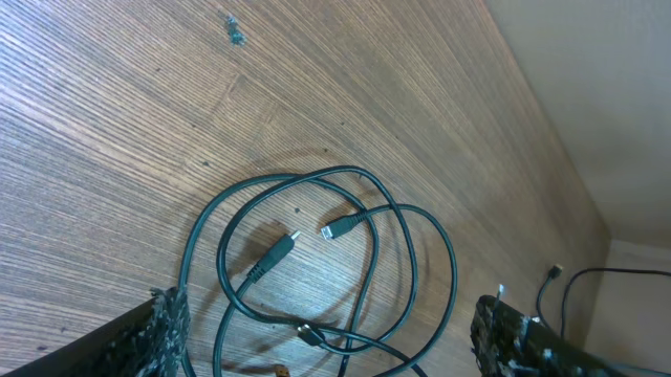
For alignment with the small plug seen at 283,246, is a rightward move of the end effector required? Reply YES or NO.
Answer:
NO.
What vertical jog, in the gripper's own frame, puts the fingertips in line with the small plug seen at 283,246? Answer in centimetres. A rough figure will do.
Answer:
9 cm down.
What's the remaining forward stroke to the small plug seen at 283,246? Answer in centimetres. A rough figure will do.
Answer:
15 cm.
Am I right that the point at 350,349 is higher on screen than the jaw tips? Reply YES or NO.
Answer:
NO.
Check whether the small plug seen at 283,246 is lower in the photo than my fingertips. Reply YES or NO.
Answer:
NO.
